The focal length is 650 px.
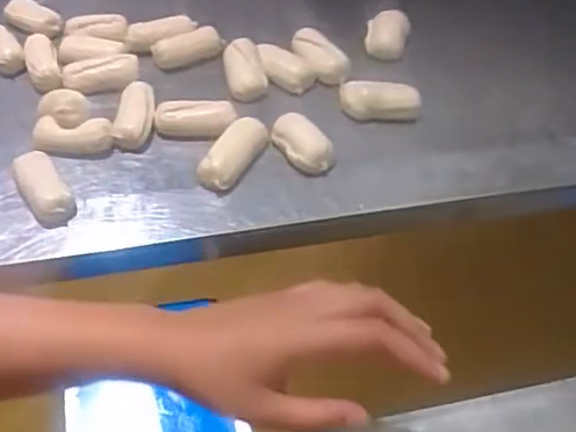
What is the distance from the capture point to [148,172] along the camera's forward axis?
717mm

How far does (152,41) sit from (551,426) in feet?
2.048

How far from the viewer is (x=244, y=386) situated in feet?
1.241

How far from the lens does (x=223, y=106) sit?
0.737 metres

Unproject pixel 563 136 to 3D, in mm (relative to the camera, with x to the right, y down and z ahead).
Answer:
(285, -86, 750)

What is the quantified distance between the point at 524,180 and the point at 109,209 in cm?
43.8

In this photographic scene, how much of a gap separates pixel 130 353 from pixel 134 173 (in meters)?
0.362

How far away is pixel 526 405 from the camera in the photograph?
1.502 feet

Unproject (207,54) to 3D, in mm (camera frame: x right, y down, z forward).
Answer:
(-106, -211, 833)

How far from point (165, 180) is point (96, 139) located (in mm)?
95

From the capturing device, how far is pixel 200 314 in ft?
1.203

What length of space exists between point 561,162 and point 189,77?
1.430 ft

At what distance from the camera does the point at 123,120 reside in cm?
74.4

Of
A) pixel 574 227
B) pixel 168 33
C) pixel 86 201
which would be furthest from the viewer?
pixel 574 227

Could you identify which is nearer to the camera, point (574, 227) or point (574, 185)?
point (574, 185)

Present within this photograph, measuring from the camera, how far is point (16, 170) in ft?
2.233

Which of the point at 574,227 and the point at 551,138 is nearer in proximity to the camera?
the point at 551,138

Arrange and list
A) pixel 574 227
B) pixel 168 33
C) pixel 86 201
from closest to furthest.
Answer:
pixel 86 201 → pixel 168 33 → pixel 574 227

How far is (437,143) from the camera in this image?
74.2cm

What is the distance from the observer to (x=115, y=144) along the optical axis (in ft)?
2.382

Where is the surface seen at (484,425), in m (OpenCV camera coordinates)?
(0.123, 0.135, 0.457)

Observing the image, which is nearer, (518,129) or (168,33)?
(518,129)

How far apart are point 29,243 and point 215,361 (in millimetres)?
354
